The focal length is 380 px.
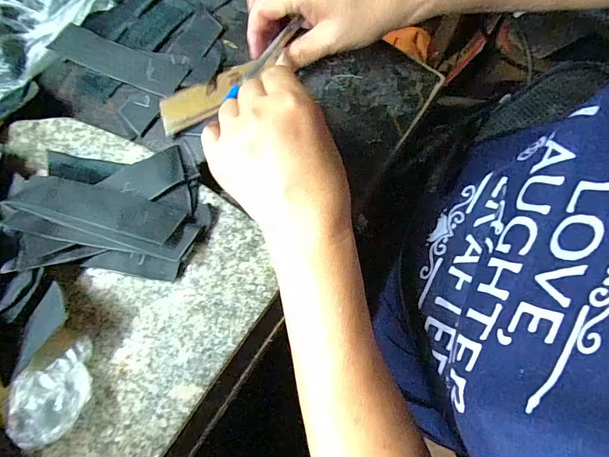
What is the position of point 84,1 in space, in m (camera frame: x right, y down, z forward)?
(-0.192, -0.197, 0.334)

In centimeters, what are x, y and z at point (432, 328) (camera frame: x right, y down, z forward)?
(9.6, 7.5, 28.7)

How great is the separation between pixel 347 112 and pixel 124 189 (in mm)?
185

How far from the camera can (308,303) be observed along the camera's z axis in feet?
0.767

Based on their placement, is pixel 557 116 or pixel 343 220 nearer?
pixel 343 220

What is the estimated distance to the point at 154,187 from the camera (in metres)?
0.282

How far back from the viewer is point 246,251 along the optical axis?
0.284 metres

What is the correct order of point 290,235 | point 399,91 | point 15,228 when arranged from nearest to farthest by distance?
point 290,235, point 15,228, point 399,91

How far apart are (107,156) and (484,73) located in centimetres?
84.7

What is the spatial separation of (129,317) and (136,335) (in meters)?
0.014

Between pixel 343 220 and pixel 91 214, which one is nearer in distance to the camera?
pixel 343 220

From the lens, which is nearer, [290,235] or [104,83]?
[290,235]

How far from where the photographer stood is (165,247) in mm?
269

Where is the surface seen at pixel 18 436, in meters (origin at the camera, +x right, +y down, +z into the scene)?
(-0.183, 0.133, 0.245)

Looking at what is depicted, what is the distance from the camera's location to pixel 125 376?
0.891 feet

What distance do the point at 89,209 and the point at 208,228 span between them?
83 mm

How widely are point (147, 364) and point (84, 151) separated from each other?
0.172 meters

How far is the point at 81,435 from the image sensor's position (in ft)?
0.872

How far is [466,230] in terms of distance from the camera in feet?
0.953

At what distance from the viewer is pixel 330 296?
226 millimetres

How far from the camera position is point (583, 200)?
0.668 ft

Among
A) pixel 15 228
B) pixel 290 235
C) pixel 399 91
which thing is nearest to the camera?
pixel 290 235

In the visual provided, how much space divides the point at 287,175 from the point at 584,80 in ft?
0.919
